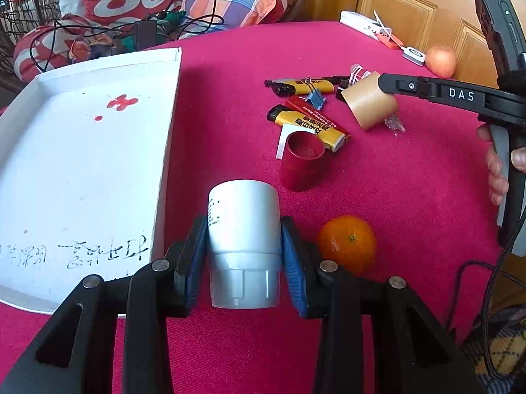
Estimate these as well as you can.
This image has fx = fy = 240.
Measured point to point, the roll at column 370, row 104 and the orange at column 347, row 245 are 0.147 metres apart.
Measured point to point, the white plastic cup-shaped cap at column 246, row 207 and the white cardboard tray at column 55, row 153 are 0.221 metres apart.
The estimated depth of the white plastic cup-shaped cap from the camera is 0.103 metres.
A gripper closing on the white plastic cup-shaped cap needs an opening of about 0.032 metres.
Of the white cardboard tray and the orange, the one nearer the lens is the orange.
Relative to the camera, the roll sits at a depth of 0.201 metres.
